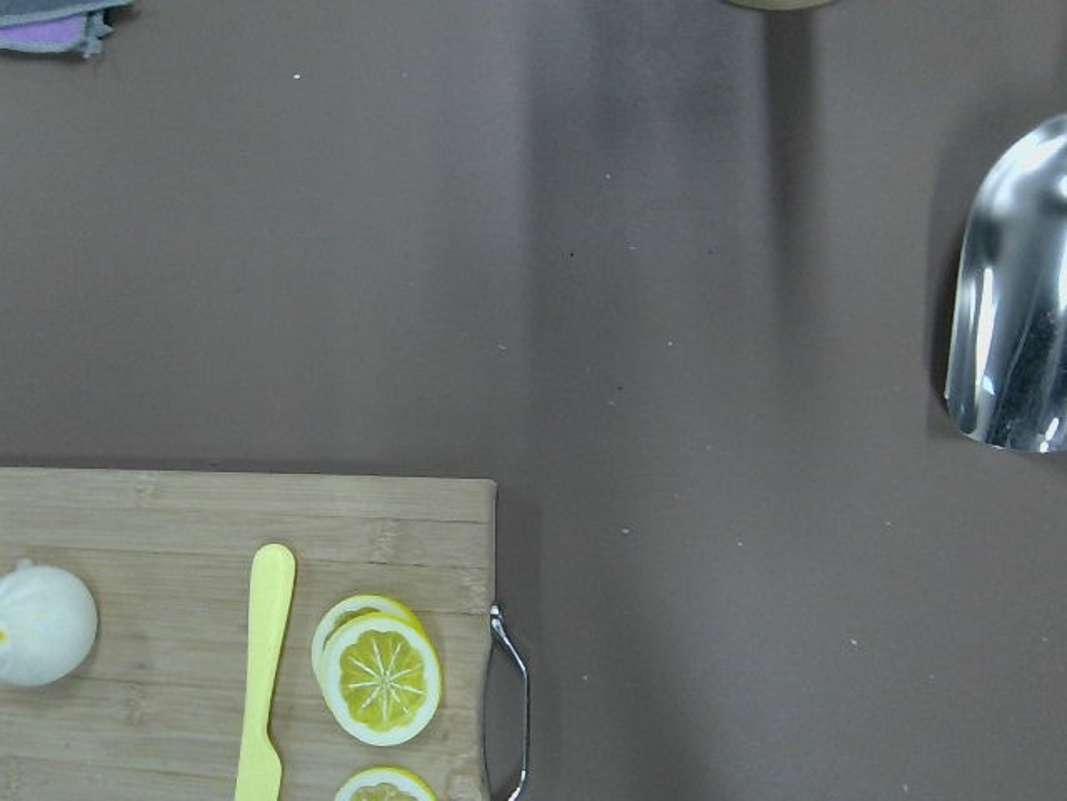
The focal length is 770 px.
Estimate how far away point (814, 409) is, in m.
0.376
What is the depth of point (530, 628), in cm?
39.1
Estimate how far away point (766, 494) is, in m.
0.377
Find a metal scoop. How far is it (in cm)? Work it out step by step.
Pixel: (1006, 387)
Edge pixels: (1006, 152), (1006, 448)
Apparent span = 448 - 152 = 296 px
True span ~ 13.1 cm
Distance from the camera = focal length * true span / apparent span = 770 * 13.1 / 296 = 34.1 cm
